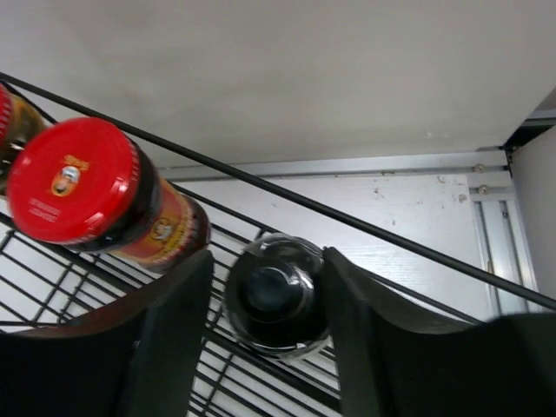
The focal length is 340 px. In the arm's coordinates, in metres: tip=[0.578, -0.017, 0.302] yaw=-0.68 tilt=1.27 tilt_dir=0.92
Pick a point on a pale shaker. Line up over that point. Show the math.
Pale shaker: at (276, 300)
Going straight down, the gripper lands at: (269, 257)
Error right in the image ≈ 0.004 m
Error up in the image ≈ -0.019 m
Image right, in the arm's axes = (cos(yaw), sin(yaw)) = (cos(-0.68), sin(-0.68)) = (0.778, -0.629)
Image up, in the arm's axes = (-sin(yaw), cos(yaw)) = (0.629, 0.778)
Move = error right × image right + error up × image up = 0.004 × (0.778, -0.629) + (-0.019) × (0.629, 0.778) = (-0.009, -0.017) m
Goal = tip + move = (0.578, -0.017) + (-0.009, -0.017) = (0.569, -0.034) m
Length of the move = √((-0.009)² + (-0.017)²) = 0.019 m
Lined up already (within 0.02 m)? 0.019 < 0.02, so yes
